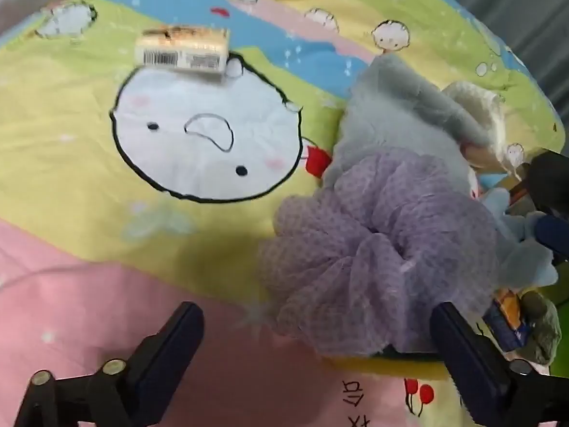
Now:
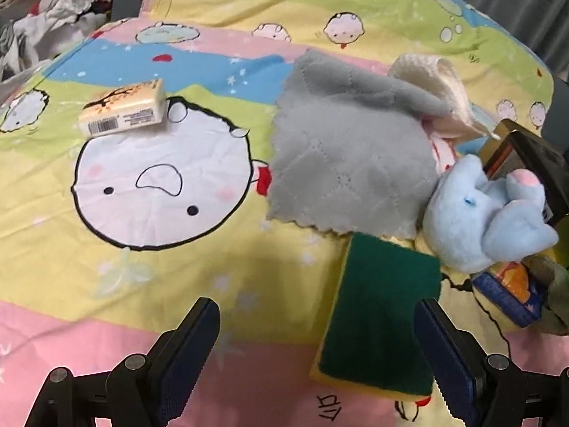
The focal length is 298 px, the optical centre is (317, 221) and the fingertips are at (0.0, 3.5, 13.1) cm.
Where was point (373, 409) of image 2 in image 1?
[390, 400]
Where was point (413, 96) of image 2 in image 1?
[464, 122]
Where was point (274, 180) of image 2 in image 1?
[335, 162]
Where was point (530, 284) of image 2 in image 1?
[521, 314]
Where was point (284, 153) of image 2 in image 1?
[351, 140]
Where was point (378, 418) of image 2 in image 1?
[393, 409]
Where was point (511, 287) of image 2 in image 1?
[506, 313]
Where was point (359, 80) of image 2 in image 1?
[425, 94]
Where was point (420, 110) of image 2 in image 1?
[465, 135]
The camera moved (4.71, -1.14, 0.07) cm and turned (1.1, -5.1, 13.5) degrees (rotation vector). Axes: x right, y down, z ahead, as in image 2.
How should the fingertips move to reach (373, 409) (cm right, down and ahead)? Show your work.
In image 1: (390, 400)
Lens distortion: too large to triangulate
Depth by eye ≈ 14.1 cm
Right of the camera ≈ 3.2 cm
Down from the camera ≈ 10.6 cm
From the fingertips = (right, down, depth) - fingertips = (3.2, 10.6, 14.1) - (0.0, 3.5, 13.1) = (3.2, 7.1, 1.0) cm
Is that point where the fingertips would close? no
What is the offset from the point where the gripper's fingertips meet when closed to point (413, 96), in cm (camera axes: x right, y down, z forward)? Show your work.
In image 1: (464, 122)
Lens distortion: too large to triangulate
Depth by eye ≈ 21.9 cm
Right of the camera ≈ 7.8 cm
Down from the camera ≈ -10.1 cm
From the fingertips = (right, down, depth) - fingertips = (7.8, -10.1, 21.9) - (0.0, 3.5, 13.1) = (7.8, -13.6, 8.8) cm
Is that point where the fingertips would close? no
